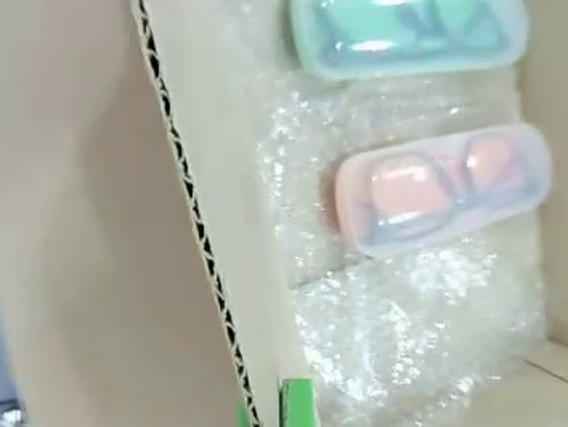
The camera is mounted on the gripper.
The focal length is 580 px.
What distance separates the spot at (124,172) from the camera? Reply in plain English. -> It's 12.0 inches away.
Tell me the distance from the viewpoint to the spot at (257,126). Reply in plain English. -> Roughly 12.8 inches from the viewpoint.
Next, the distance between the spot at (257,126) and the spot at (124,172). Reply in plain English. -> Estimated: 3.1 inches.
